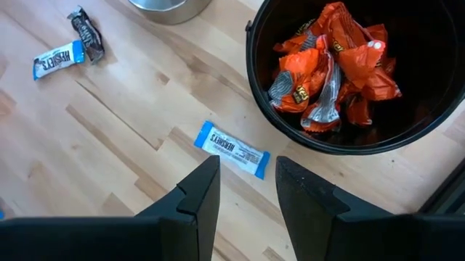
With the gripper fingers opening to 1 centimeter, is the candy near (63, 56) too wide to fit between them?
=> Yes
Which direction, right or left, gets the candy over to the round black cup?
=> Right
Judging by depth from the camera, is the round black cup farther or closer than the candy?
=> Closer
